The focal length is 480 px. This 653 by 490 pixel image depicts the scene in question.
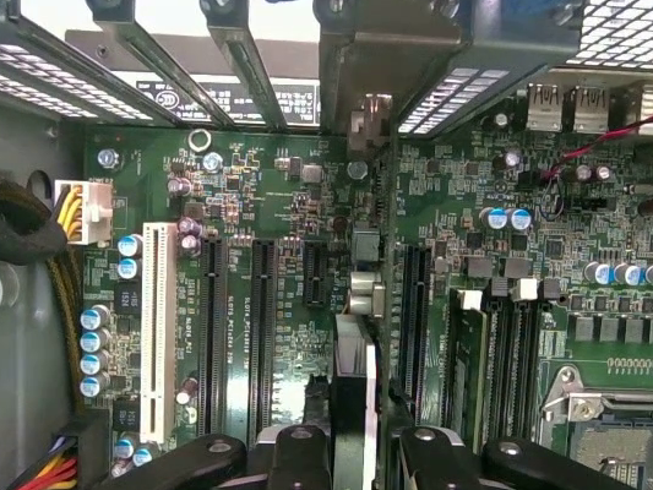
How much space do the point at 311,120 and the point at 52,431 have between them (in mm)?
158

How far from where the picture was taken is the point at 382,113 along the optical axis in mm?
151

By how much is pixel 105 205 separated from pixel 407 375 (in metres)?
0.14

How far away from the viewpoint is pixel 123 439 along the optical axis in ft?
0.64

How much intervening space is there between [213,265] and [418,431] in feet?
0.37

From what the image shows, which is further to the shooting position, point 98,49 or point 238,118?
point 238,118

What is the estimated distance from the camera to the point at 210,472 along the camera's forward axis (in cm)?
9.1

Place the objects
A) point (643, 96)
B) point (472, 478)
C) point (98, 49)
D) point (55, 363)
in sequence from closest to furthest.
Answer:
point (472, 478) < point (98, 49) < point (643, 96) < point (55, 363)

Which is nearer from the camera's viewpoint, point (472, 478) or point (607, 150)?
point (472, 478)

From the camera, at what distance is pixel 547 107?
17.9 centimetres

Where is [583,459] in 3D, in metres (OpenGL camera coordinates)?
(0.110, -0.092, -0.202)

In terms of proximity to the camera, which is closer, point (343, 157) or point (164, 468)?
point (164, 468)

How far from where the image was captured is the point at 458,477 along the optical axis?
8.8cm

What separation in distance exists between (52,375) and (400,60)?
6.92 inches

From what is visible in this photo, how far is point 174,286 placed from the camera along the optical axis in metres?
0.19

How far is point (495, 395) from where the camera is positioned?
201 millimetres

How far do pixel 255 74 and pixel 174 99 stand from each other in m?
0.04

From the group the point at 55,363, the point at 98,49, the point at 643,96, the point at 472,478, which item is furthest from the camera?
the point at 55,363

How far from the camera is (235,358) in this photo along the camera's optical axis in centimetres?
19.9

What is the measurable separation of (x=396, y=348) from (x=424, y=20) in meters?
0.14

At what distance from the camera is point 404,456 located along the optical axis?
0.323 ft

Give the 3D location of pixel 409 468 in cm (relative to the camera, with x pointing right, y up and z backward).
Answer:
(1.6, -4.4, -9.3)

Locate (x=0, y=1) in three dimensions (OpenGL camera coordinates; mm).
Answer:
(-58, 43, -85)
